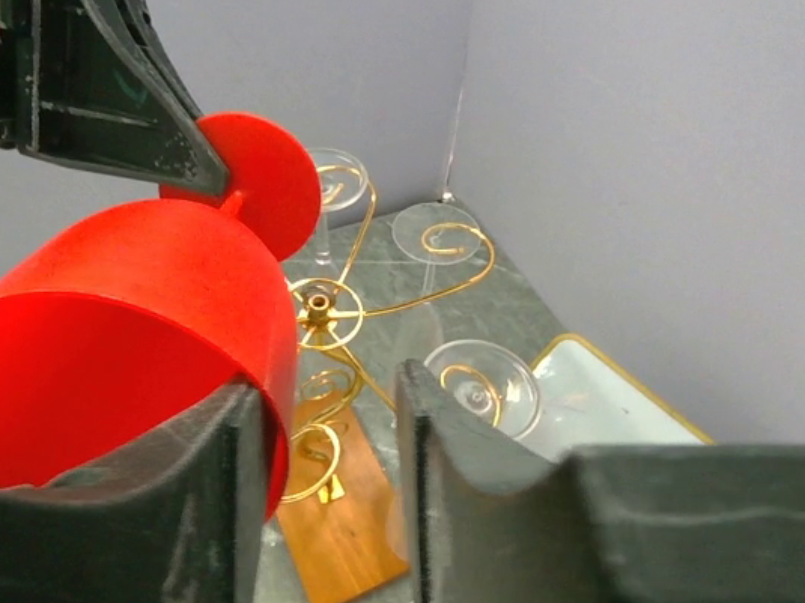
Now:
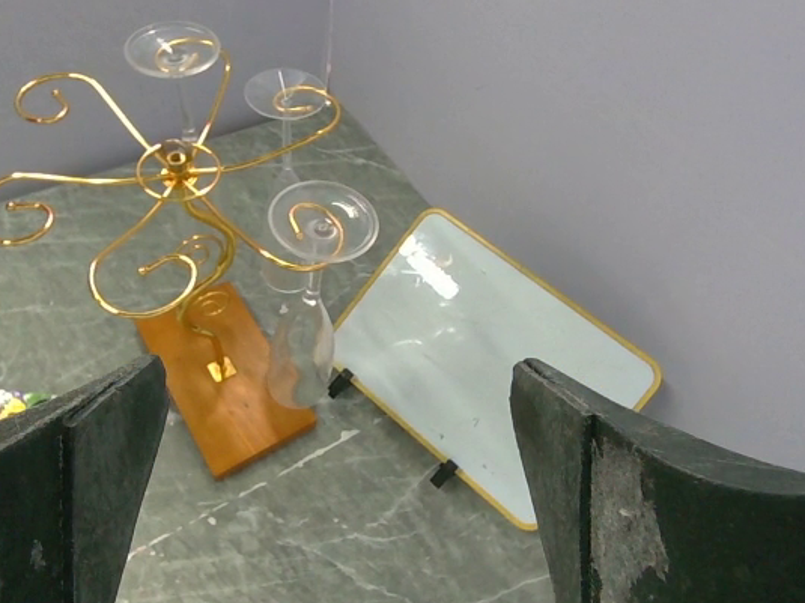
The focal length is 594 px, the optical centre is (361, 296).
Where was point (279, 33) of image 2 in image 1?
[405, 131]
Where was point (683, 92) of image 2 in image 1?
out of view
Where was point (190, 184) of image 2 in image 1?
[330, 329]
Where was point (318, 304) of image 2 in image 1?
hidden
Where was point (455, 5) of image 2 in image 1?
[602, 118]
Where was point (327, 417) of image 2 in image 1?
hidden
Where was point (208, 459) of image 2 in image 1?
[309, 592]
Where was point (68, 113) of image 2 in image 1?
hidden
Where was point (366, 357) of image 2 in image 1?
hidden
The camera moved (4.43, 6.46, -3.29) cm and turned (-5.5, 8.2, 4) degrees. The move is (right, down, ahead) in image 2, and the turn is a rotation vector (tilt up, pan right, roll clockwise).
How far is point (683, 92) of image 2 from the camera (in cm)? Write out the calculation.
Same point in image 1: out of view, so can't triangulate
Depth ~ 47.8 cm
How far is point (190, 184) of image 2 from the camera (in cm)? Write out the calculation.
Same point in image 1: (330, 329)
Lens distortion: small
Corrected for the turn = (330, 329) rotated by (5.5, -8.2, -4) degrees = (244, 277)
Parallax in y = 277 - 184 = 93 px
Pixels from centre = 277 - 296 = -19 px
Depth = (focal length * move down - pixels from centre * move ahead) / parallax = (594 * 6.46 - (-19) * (-3.29)) / 93 = (3837.24 - 62.51) / 93 = 3774.73 / 93 = 40.6 cm
